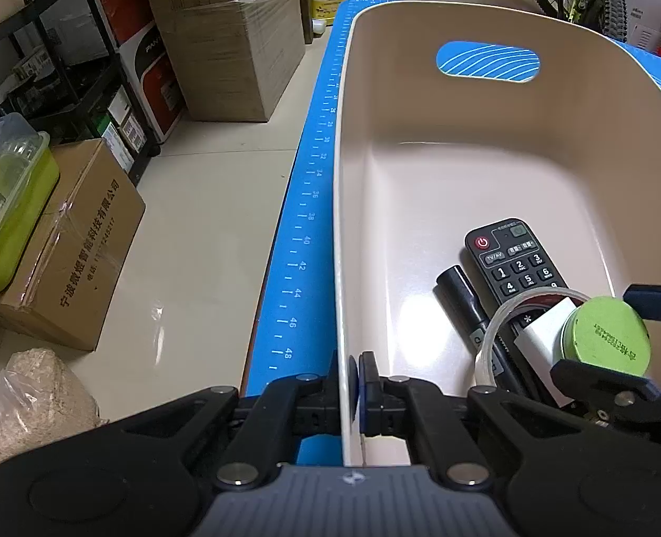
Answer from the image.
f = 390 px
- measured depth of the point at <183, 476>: 56 millimeters.
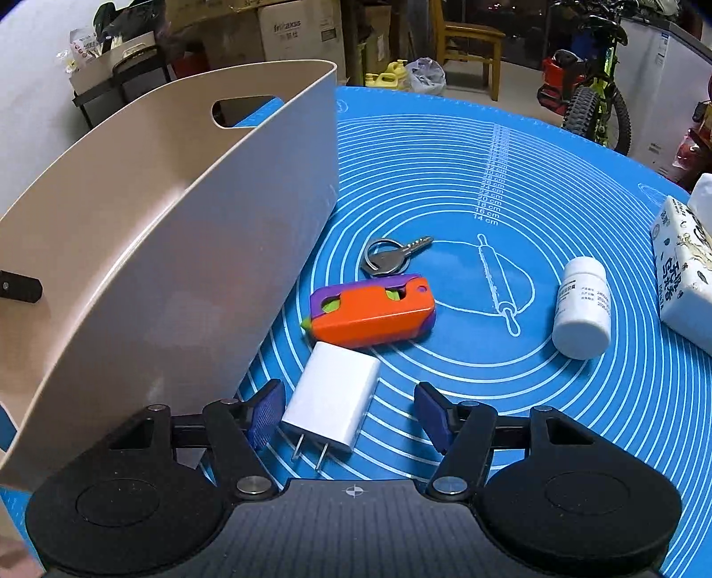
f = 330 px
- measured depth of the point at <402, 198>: 266 millimeters.
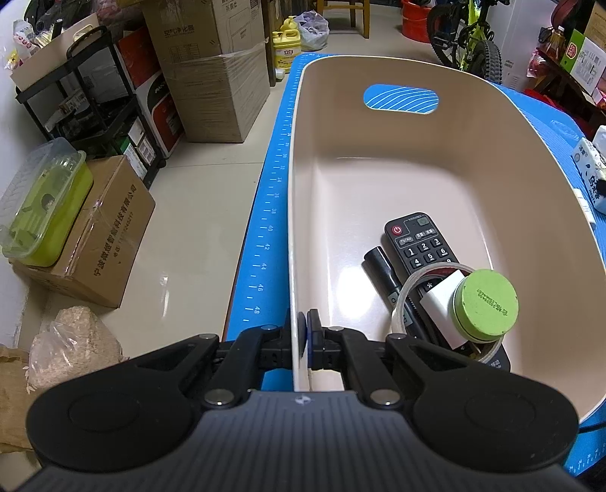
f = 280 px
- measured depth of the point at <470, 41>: 633 millimeters.
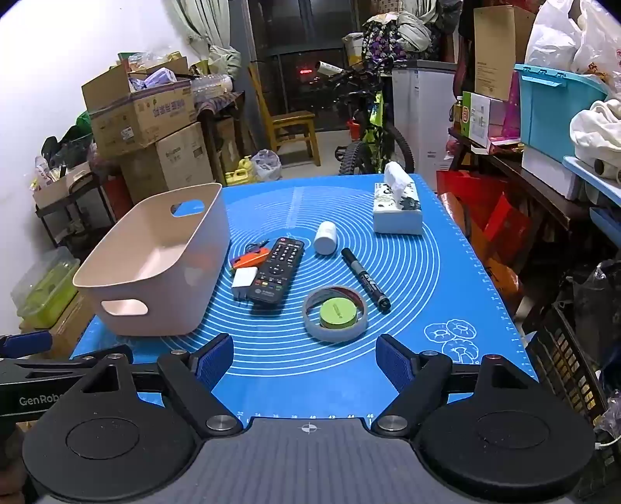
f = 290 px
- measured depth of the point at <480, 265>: 423 millimeters.
